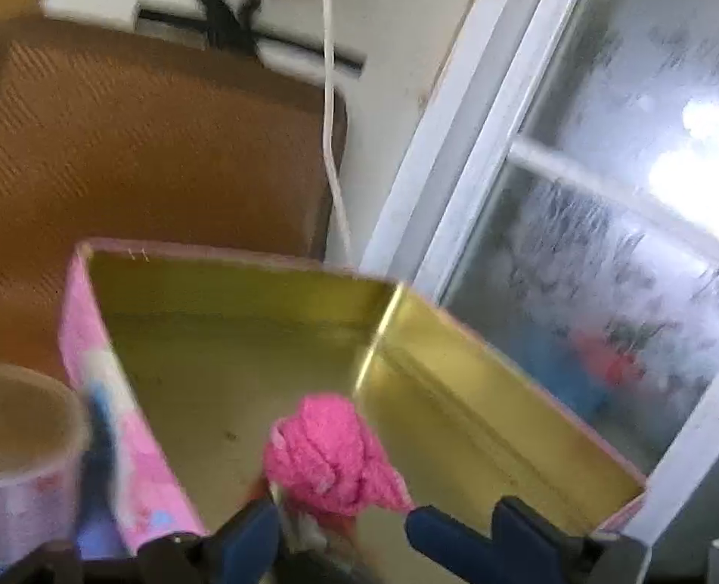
Q: Any idea how far pixel (560, 215) is from pixel (264, 180), in cm? Format: JSON
A: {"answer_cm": 29.0}
Q: How much distance separates the camera from pixel (264, 180), in cm? Format: JSON
A: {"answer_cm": 48.6}
Q: So how far away from us is pixel (388, 227) in this picture, in cm? Format: JSON
A: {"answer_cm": 63.4}
Q: For this image, determine the depth of pixel (560, 215). Measure in cm. Format: JSON
A: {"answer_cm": 54.1}
Q: What distance is pixel (691, 138) from the camera at, in cm? Format: JSON
A: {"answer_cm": 44.2}
Q: Is pixel (450, 464) in front of pixel (356, 495), as seen from the camera? Format: JSON
A: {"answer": false}
